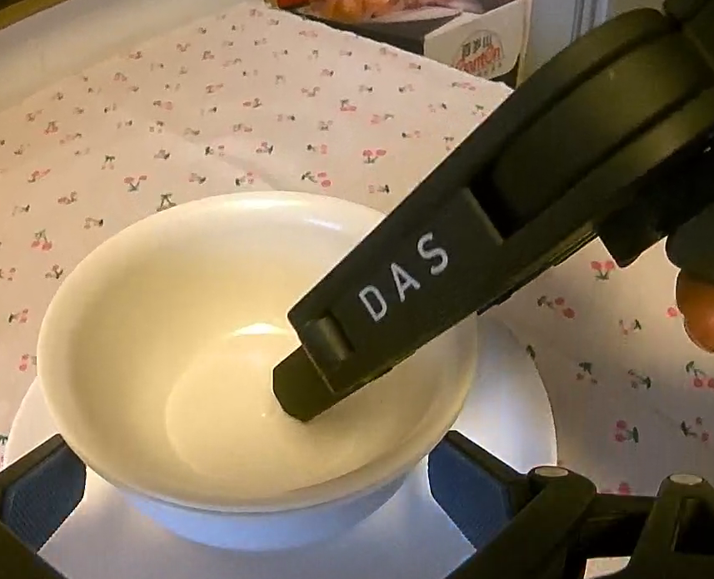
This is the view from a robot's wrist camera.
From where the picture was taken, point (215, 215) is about 19.1 cm away.
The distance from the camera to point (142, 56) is 50.2 cm.
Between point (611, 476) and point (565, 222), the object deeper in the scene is point (611, 476).
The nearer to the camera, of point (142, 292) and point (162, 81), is point (142, 292).
